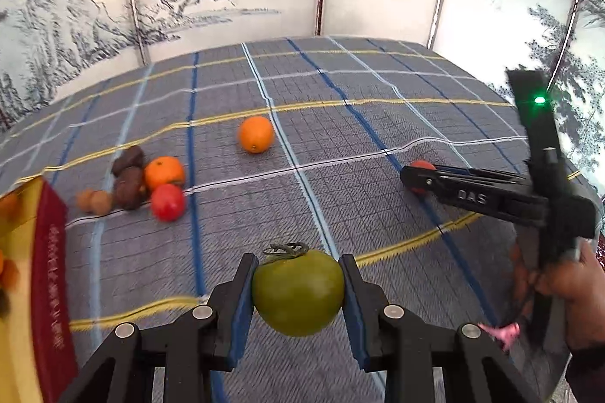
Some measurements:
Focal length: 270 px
### xyz of the mandarin relative to the camera, in centimetres, axes x right, y down, z forward.
(-12.0, -1.9, 21.8)

